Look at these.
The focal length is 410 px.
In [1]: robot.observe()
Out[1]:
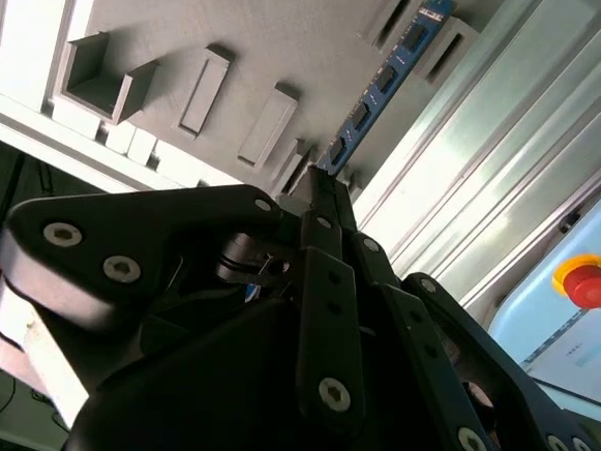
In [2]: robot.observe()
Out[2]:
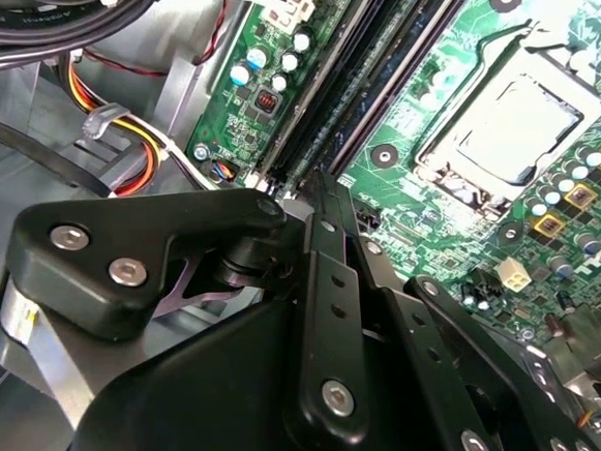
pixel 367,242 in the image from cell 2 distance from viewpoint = 5.2 inches
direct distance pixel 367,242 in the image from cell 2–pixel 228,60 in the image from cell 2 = 3.9 inches
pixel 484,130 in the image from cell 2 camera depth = 6.8 inches
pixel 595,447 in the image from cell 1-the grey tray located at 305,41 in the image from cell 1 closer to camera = pixel 595,447 in the image from cell 1
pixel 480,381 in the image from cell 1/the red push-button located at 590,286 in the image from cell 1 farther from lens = the red push-button located at 590,286 in the image from cell 1
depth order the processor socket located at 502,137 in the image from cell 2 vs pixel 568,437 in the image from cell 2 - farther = the processor socket located at 502,137 in the image from cell 2
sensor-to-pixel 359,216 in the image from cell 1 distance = 12.3 inches
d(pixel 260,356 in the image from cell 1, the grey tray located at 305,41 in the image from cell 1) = 8.6 inches
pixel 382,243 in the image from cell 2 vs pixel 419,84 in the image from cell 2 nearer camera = pixel 419,84 in the image from cell 2
